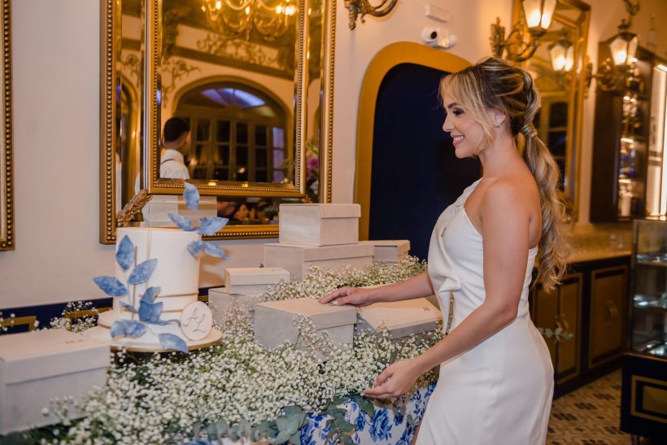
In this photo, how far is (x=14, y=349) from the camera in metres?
1.27

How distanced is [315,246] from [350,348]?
58 cm

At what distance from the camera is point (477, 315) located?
63.3 inches

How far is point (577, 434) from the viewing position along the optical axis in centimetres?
409

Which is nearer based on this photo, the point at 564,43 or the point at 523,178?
the point at 523,178

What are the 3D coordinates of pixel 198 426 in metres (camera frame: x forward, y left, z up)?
(1.38, 0.31, -0.47)

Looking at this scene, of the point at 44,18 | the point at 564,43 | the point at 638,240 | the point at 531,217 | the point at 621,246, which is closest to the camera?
the point at 531,217

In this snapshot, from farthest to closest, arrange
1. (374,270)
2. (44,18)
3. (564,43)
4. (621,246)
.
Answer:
(621,246) > (564,43) > (374,270) > (44,18)

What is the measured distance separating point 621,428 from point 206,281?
283 cm

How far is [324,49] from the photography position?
305 centimetres

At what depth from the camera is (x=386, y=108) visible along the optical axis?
3619 millimetres

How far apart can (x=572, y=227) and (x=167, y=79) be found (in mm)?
4262

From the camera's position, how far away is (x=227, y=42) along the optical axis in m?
2.60

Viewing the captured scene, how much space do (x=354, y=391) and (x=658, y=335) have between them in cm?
287

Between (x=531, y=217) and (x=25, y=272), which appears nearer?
(x=531, y=217)

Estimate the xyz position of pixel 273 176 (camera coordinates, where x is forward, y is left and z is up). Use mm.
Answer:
(2830, 282, 219)

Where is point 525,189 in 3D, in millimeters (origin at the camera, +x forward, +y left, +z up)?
(1696, -544, 92)

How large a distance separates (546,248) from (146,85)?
1589mm

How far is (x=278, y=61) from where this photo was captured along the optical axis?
284 cm

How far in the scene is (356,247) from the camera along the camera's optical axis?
2.50m

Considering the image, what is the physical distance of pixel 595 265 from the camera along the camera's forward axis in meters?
5.05

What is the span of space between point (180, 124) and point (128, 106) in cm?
23

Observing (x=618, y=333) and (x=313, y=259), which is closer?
(x=313, y=259)
